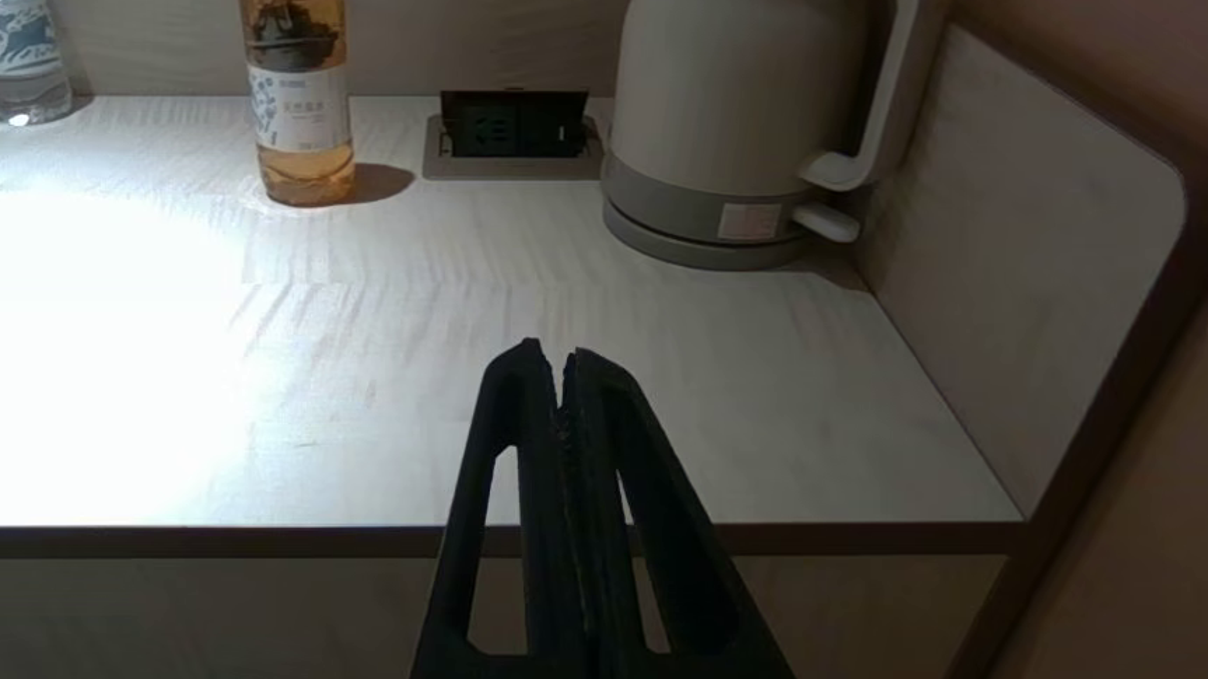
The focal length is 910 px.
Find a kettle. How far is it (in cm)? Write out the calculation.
Pixel: (729, 165)
Edge pixels: (619, 65), (916, 108)
Apparent size = √((916 - 619)² + (108 - 65)²) = 300 px
Real size ≈ 16.9 cm
Depth = focal length × real size / apparent size = 910 × 16.9 / 300 = 51.3 cm
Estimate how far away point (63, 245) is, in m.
0.565
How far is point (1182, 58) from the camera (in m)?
0.328
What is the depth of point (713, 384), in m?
0.463
